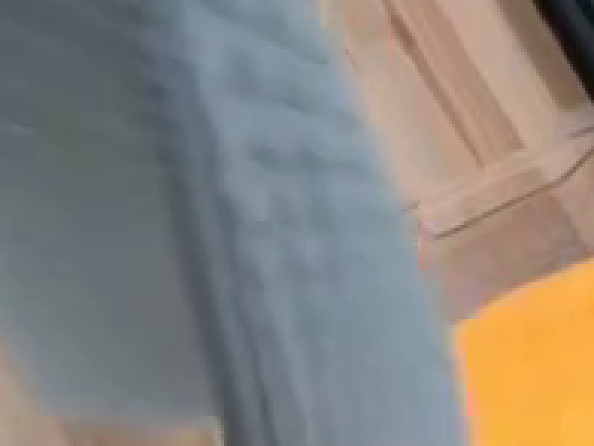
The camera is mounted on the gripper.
Looking through the camera, point column 274, row 347 is about 4 in away.
Measured in 3D, the distance from point column 489, row 147 to point column 274, row 347 is 15 in.
Of point column 489, row 147 and point column 534, row 304, the one nearer the lens is point column 534, row 304.
The distance separating point column 550, row 256 and point column 534, row 304 is roughly 2 in.
In the depth comparison of point column 413, row 95 and point column 174, row 444, the closer one is point column 174, row 444.
Point column 353, row 28 lies at roughly 19 in from the camera.
